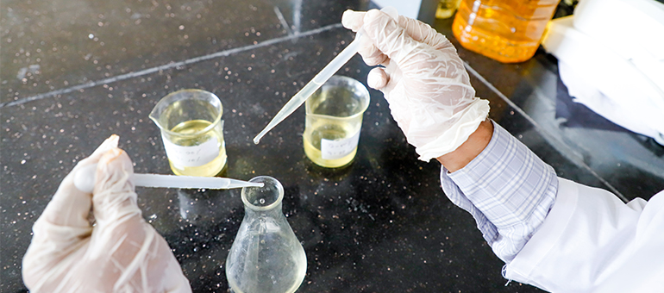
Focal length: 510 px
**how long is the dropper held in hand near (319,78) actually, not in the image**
Roughly 0.142m at its longest.

